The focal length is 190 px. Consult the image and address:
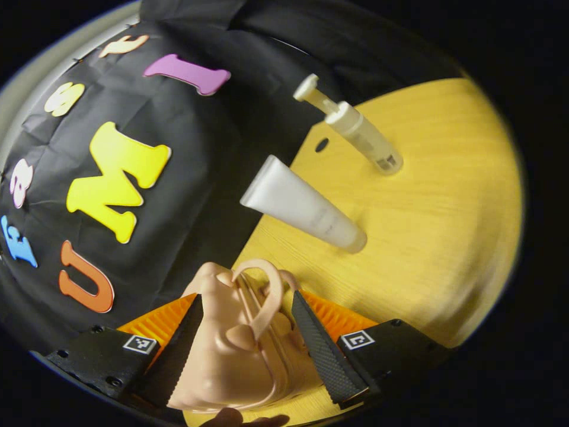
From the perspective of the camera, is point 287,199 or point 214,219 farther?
point 214,219

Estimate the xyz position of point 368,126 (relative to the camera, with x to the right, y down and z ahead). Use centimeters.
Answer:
(10.2, -11.0, 17.9)

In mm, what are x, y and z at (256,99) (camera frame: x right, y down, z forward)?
(-68, -407, 485)

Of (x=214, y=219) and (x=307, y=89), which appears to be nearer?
(x=307, y=89)

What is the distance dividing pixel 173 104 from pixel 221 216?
408 mm

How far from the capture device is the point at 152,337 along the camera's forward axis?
0.056 meters

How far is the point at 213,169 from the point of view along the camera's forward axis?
0.456 meters

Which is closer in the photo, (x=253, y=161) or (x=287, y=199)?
(x=287, y=199)

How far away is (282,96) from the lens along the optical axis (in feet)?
1.709

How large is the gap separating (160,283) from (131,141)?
48.0 cm

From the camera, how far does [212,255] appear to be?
0.477 metres

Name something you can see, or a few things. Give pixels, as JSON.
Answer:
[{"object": "closed suitcase", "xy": [235, 350]}]

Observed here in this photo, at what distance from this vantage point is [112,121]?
12.16 inches

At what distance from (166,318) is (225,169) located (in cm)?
45.4

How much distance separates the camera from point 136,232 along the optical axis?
0.386 meters

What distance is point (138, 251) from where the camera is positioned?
0.395 metres

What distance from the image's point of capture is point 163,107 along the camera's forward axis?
0.371 metres

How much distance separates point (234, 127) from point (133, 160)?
30.6 cm
